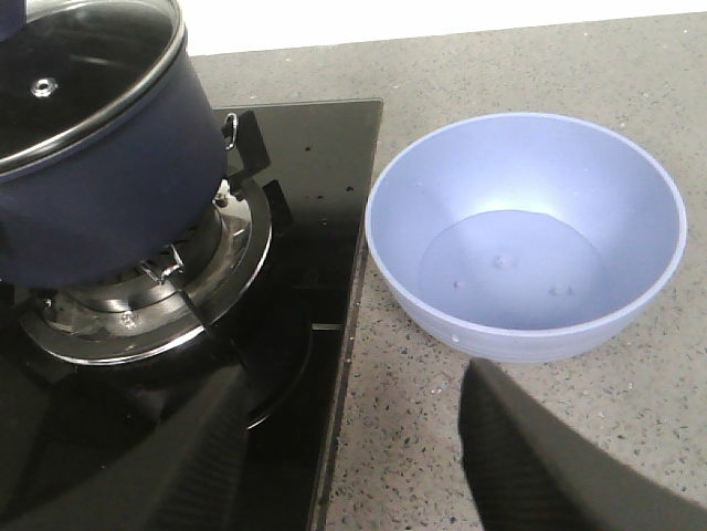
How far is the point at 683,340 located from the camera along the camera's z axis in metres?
0.28

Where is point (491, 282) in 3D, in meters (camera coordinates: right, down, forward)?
(0.078, 0.017, 0.319)

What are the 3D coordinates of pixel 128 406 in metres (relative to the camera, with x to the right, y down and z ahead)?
(-0.128, 0.085, 0.305)

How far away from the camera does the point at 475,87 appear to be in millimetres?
454

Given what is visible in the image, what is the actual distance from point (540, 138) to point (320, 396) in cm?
19.0

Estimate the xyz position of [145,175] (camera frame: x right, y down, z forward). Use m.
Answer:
(-0.103, -0.038, 0.263)

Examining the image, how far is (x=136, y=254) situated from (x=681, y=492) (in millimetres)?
281

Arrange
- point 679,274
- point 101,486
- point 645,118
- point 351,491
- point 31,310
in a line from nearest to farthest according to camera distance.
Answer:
point 101,486 → point 351,491 → point 679,274 → point 31,310 → point 645,118

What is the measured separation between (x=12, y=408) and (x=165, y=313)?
99 mm

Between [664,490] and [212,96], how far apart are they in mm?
513

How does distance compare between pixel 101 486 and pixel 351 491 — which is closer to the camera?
pixel 101 486

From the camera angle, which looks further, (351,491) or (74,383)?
(74,383)

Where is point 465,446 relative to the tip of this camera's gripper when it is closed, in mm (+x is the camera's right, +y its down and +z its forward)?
(22, 8, -4)

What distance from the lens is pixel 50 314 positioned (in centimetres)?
35.0

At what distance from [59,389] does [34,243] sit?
109mm

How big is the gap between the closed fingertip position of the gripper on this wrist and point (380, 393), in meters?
0.18

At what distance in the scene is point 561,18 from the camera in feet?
1.66

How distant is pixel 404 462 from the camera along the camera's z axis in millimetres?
266

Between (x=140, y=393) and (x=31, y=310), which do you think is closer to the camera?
(x=140, y=393)

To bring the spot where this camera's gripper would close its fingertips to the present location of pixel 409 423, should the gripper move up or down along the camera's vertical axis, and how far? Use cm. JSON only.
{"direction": "down", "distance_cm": 5.5}

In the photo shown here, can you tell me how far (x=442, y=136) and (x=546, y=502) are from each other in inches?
10.19

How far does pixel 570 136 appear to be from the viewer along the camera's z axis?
302 millimetres

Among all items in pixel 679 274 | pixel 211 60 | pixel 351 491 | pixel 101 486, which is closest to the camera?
pixel 101 486

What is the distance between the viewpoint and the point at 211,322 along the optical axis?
0.33 meters

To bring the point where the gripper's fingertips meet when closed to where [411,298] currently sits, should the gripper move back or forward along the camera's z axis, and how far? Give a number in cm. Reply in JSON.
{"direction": "forward", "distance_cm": 12.3}

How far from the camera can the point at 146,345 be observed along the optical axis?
323 mm

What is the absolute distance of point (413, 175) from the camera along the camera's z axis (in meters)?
0.31
